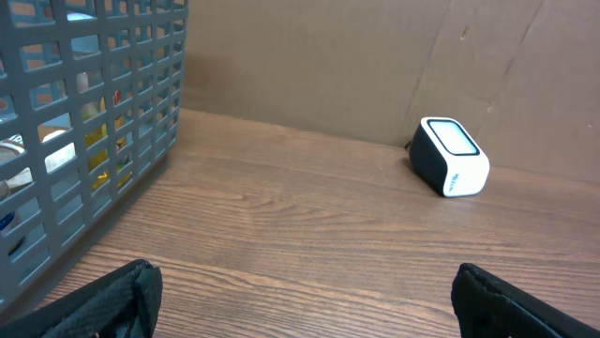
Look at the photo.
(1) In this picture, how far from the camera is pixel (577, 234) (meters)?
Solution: 0.451 meters
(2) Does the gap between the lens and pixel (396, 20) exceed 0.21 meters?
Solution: Yes
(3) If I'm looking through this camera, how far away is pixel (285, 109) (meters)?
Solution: 0.620 meters
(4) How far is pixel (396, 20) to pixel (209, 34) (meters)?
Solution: 0.337 meters
